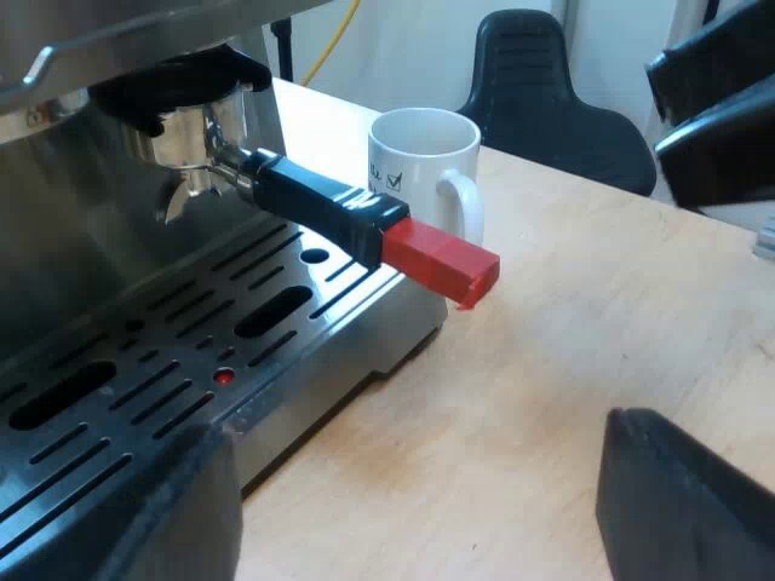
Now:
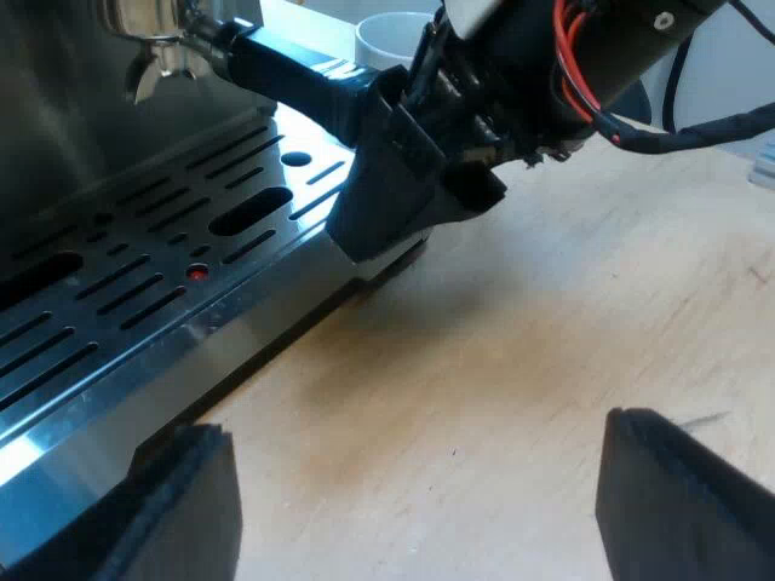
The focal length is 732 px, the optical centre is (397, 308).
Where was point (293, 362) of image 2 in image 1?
[316, 456]
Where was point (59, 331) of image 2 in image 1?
[96, 442]
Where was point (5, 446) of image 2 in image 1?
hidden
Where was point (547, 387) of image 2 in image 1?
[563, 475]
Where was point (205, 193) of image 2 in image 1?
[229, 294]
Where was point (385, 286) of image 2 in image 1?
[402, 372]
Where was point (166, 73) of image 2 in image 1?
[194, 193]
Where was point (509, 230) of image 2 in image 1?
[518, 312]
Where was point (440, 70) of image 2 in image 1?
moved
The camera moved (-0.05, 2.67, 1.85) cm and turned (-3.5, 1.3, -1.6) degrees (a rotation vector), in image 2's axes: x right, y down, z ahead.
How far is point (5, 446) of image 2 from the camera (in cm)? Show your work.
Same point in image 1: hidden, so can't triangulate
Depth by eye ~ 27.5 cm
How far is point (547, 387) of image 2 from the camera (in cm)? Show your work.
Same point in image 1: (563, 475)
Lens distortion: small
Without the rotation = (563, 475) rotated by (3.5, -1.3, 1.6) degrees = (540, 432)
Parallax in y = 432 - 387 = 45 px
Pixels from centre = 432 - 308 = 124 px
Depth = (focal length * move down - pixels from centre * move ahead) / parallax = (732 * 2.67 - 124 * 1.85) / 45 = (1954.44 - 229.4) / 45 = 1725.04 / 45 = 38.3 cm
